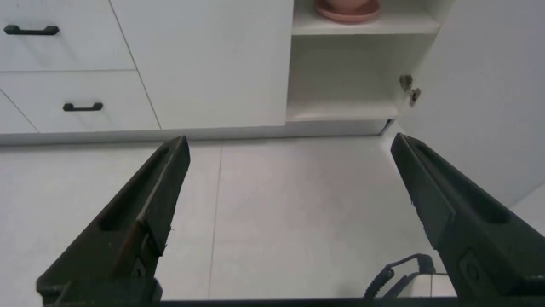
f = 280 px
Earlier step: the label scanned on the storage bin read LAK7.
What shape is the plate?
Round

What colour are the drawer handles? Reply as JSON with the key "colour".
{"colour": "black"}

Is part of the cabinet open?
Yes, part of the cabinet is open.

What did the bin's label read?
The bin's label read LAK7.

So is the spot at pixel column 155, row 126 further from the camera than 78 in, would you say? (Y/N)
N

